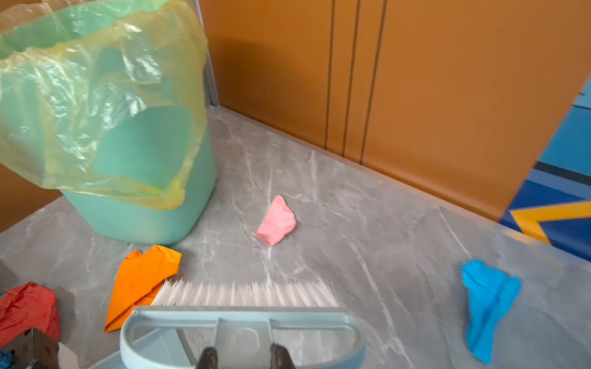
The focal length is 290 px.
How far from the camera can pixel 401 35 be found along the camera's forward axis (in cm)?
39.9

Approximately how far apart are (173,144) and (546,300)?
414mm

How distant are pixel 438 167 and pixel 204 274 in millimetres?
360

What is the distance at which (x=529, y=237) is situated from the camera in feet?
1.370

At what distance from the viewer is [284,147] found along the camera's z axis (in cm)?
55.7

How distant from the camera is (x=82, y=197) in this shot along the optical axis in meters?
0.328

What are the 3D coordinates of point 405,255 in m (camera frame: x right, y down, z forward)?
(0.132, 0.083, 0.387)

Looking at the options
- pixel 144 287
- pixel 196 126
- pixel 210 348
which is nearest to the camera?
pixel 210 348

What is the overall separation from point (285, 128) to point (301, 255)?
12.15 inches

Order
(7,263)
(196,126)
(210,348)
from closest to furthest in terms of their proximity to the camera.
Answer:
1. (210,348)
2. (196,126)
3. (7,263)

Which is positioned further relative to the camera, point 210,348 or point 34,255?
point 34,255

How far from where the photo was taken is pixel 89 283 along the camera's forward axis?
1.169ft

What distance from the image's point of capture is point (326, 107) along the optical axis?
1.734 feet

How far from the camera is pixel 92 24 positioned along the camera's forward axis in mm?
364

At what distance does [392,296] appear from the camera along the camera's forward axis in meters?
0.349

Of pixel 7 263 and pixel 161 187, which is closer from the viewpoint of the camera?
pixel 161 187

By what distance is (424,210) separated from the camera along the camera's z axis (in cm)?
43.9

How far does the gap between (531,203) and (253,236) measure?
1.138 ft

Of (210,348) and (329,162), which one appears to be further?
(329,162)

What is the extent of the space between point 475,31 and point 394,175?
0.216 meters

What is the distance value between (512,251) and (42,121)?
0.508 m

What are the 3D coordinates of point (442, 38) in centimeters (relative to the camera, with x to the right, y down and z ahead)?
(16.3, -15.6, 37.6)

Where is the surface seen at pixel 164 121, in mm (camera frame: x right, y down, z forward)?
(-120, -54, 250)
